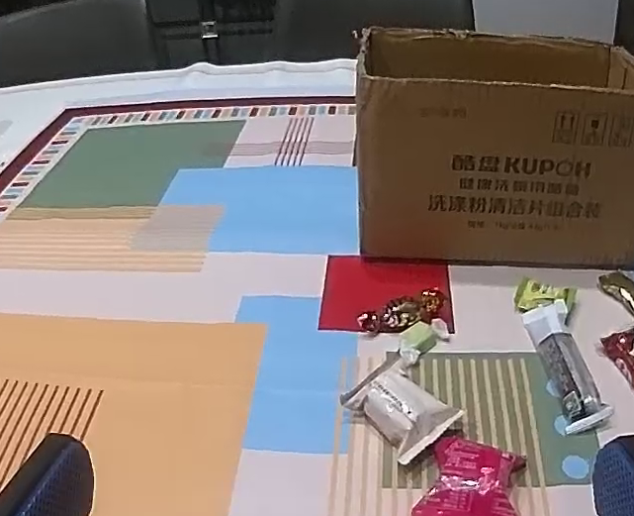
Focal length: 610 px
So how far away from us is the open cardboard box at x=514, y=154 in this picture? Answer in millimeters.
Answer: ~410 mm
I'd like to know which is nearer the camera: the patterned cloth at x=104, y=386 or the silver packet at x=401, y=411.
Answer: The silver packet
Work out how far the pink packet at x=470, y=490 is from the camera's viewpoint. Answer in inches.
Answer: ~11.2 in
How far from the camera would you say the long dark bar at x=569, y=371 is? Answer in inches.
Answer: ~14.1 in
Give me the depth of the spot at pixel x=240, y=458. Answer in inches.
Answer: ~13.6 in
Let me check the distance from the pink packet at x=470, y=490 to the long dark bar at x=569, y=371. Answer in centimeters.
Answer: ~12.0 cm
